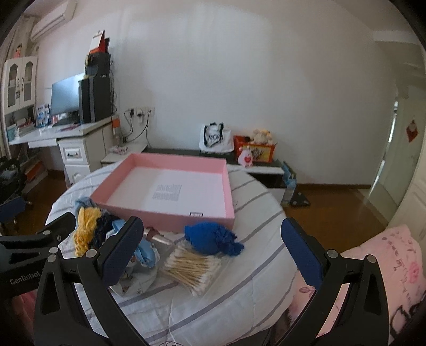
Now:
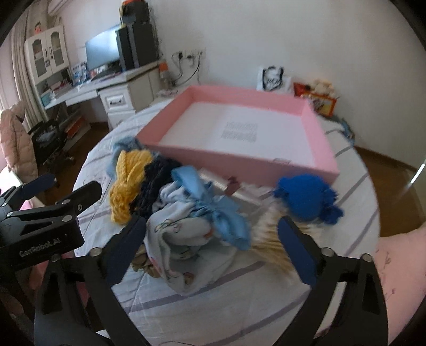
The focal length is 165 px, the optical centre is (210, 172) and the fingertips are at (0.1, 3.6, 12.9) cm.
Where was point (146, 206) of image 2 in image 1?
[98, 244]
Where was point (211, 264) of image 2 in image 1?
[139, 280]
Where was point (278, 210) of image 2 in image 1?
[184, 248]
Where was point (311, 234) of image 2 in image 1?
[208, 262]
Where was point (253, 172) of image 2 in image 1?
[171, 223]
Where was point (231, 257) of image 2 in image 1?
[152, 277]
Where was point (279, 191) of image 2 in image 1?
[186, 235]
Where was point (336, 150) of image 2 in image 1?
[248, 199]
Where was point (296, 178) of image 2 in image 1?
[197, 225]
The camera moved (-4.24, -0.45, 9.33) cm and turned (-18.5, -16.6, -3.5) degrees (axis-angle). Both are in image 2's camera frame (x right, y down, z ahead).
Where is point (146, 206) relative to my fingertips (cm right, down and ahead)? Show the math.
Match in image 1: (98, 244)
Lens distortion: too large to triangulate
Depth by eye: about 14.3 cm
Right of the camera: about -6.0 cm
Down from the camera: about 3.2 cm
Offset = (right, down, depth) - fingertips = (-6.0, 3.2, 14.3) - (0.1, 3.6, 12.9) = (-6.1, -0.4, 1.4) cm
Between the fingers? no
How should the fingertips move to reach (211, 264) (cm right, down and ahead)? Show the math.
Match in image 1: (139, 280)
Lens distortion: too large to triangulate
Depth by eye: about 13.3 cm
Right of the camera: about 0.1 cm
Down from the camera: about 8.5 cm
Offset = (right, down, depth) - fingertips = (0.1, 8.5, 13.3) - (0.1, 3.6, 12.9) = (0.0, 4.9, 0.4) cm
Between the fingers? no
